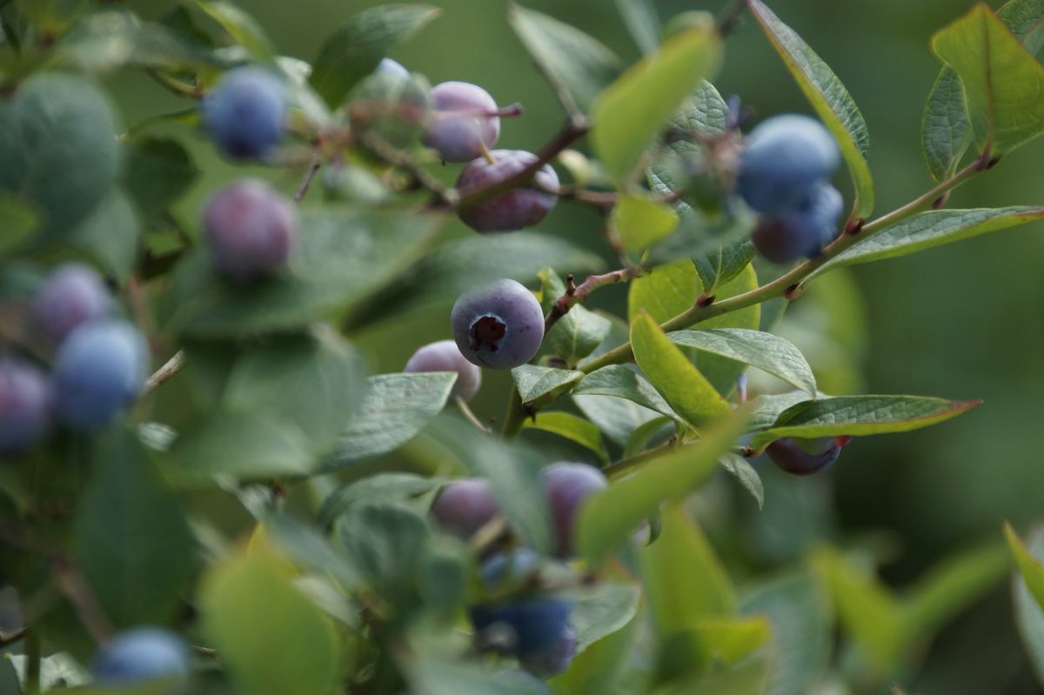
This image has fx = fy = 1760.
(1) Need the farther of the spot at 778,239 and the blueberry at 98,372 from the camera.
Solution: spot at 778,239
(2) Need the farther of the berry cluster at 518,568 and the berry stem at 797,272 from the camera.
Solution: berry stem
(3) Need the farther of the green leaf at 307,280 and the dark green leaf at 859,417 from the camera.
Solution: dark green leaf
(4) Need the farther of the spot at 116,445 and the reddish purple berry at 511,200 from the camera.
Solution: reddish purple berry at 511,200
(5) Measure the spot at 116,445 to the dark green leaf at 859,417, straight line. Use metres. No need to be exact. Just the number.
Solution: 0.12
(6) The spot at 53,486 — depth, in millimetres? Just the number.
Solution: 228
